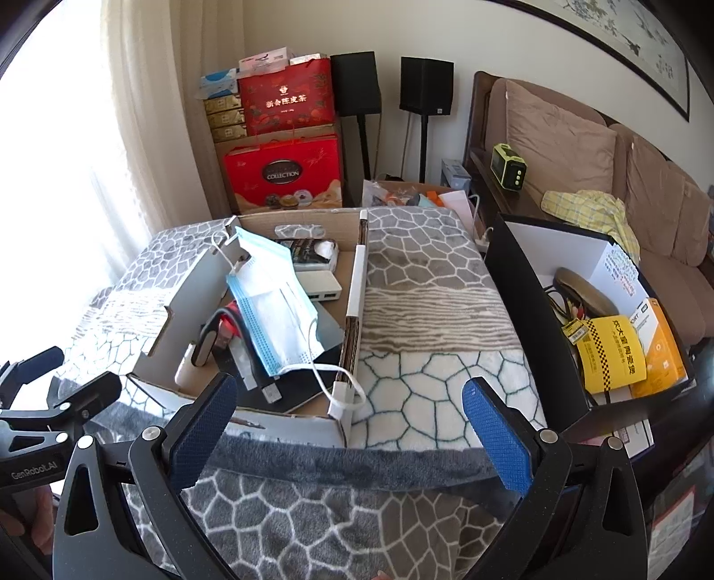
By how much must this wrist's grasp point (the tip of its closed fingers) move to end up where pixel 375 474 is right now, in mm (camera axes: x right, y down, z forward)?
(17, 94, 41)

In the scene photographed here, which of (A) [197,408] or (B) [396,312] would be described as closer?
(A) [197,408]

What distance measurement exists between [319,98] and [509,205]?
584mm

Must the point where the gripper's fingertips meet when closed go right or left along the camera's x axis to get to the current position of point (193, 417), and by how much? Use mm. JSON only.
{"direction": "left", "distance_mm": 52}

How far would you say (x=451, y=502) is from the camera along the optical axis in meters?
0.162

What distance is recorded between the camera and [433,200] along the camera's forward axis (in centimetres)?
79.6

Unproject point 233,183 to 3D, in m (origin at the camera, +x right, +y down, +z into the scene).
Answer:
(-0.350, -0.335, 0.716)

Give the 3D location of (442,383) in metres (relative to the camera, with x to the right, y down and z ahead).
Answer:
(0.081, 0.076, 0.223)

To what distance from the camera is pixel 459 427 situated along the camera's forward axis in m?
0.191

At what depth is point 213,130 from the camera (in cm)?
68.5

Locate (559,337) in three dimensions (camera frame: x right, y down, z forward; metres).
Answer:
(0.206, 0.041, 0.211)

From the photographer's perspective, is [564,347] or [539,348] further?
[539,348]

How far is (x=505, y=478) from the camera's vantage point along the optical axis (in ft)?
0.206

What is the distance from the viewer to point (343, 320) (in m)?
0.274

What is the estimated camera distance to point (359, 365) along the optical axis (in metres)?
0.243

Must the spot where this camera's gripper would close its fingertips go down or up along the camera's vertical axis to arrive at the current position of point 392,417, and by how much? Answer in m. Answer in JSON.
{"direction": "down", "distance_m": 0.061}

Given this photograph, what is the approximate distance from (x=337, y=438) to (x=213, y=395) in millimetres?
113

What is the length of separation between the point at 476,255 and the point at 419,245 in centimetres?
8.3

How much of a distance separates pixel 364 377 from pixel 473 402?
0.144 metres

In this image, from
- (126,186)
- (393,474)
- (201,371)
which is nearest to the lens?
(393,474)

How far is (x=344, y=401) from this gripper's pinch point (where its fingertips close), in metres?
0.034

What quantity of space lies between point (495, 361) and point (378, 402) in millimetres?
120

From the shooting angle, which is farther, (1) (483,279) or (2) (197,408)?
(1) (483,279)

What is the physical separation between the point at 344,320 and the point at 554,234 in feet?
1.339

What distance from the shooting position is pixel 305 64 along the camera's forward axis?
21.97 inches

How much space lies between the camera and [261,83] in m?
0.592

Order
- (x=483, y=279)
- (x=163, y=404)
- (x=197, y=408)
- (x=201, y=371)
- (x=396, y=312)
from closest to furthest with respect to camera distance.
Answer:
(x=197, y=408) → (x=163, y=404) → (x=201, y=371) → (x=396, y=312) → (x=483, y=279)
